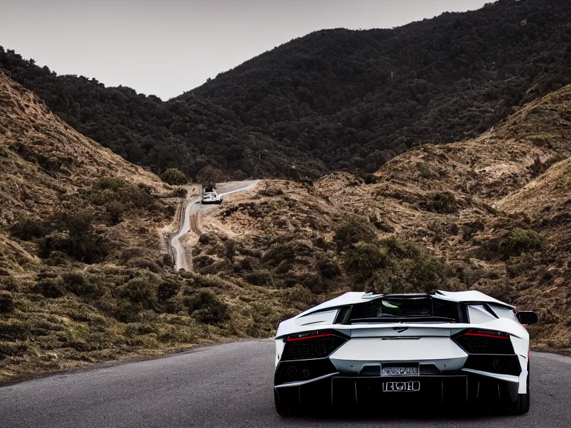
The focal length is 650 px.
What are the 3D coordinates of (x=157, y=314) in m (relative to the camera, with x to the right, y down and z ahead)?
(-4.86, 3.79, 24.63)

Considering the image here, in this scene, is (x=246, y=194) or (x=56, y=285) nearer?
(x=56, y=285)

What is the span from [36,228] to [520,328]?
3489 centimetres

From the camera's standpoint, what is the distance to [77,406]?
306 inches

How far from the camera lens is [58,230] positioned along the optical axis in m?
38.8

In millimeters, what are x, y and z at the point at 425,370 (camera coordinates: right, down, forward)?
(1323, 1477, 6098)

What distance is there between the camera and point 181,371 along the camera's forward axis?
1109 cm

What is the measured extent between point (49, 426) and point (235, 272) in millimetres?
31633

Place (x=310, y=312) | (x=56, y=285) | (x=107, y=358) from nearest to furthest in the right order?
(x=310, y=312)
(x=107, y=358)
(x=56, y=285)

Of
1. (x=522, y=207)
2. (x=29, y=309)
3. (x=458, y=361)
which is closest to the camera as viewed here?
(x=458, y=361)

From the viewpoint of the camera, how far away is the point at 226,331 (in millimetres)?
23053

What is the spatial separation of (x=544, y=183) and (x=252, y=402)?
156 feet

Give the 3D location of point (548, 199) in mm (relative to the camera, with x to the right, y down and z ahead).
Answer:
(18624, -998, 45423)

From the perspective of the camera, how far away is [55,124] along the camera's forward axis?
61.1 meters

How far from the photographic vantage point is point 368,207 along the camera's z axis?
53.4 metres

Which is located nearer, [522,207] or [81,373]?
[81,373]

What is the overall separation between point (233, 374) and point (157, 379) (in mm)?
1187

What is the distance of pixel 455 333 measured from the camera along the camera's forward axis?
6177mm

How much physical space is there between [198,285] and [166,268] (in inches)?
222

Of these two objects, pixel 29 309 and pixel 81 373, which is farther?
pixel 29 309

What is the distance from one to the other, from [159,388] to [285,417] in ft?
9.43

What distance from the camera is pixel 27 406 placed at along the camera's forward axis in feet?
25.4

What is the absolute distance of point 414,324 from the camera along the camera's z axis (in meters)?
6.18
